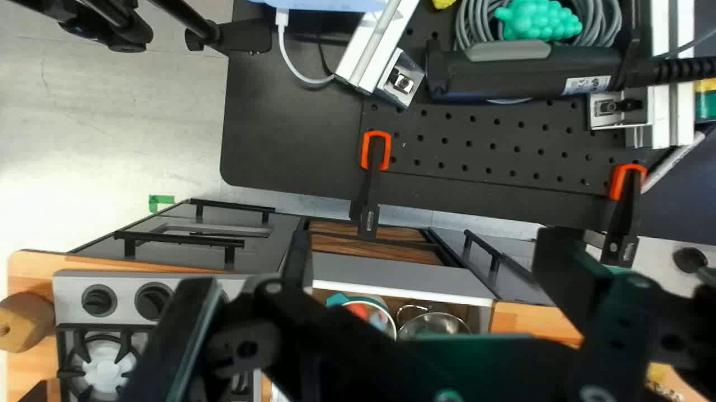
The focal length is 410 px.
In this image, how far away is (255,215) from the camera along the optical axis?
1.08 meters

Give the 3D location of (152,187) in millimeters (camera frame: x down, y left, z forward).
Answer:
(-38, 567, 1135)

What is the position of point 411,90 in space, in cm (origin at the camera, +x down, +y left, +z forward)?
(-11.5, -5.6, 42.4)

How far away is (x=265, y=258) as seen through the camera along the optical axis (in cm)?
72.0

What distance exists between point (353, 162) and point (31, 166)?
3.609 feet

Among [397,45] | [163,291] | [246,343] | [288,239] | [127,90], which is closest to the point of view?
[246,343]

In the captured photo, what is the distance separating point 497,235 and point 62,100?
4.182 ft

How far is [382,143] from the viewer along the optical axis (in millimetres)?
433

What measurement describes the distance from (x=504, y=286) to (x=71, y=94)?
3.820ft

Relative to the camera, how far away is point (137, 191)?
3.724 ft

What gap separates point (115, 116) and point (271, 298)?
1.20m

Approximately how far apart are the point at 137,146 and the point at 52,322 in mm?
633

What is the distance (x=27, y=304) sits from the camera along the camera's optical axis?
0.57m

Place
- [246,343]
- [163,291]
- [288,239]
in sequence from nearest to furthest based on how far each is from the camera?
[246,343]
[163,291]
[288,239]

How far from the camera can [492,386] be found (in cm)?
7.7

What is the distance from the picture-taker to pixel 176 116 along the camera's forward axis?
3.637ft

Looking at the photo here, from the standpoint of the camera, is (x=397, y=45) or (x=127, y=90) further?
(x=127, y=90)

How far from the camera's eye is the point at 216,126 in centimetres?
111.7

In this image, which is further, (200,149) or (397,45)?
(200,149)

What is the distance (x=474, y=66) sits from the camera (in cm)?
39.4

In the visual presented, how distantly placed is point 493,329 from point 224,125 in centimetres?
49.0

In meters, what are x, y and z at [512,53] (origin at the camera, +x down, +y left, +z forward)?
(-0.141, -0.146, 0.389)
